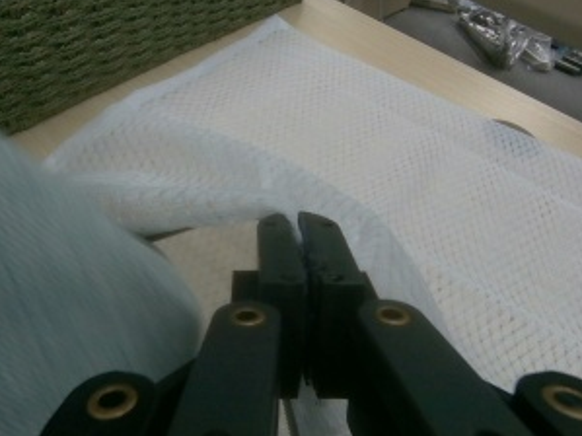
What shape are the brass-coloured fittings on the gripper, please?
Round, like rings
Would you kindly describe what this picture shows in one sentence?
A black two-fingered gripper with brass-coloured fittings is holding part of a white, mesh-patterned cloth on a pale wooden surface, with a green woven object at the upper left and a blurry light-blue shape at the left edge.
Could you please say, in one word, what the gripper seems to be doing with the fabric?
Grasping
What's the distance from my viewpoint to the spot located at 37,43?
0.237m.
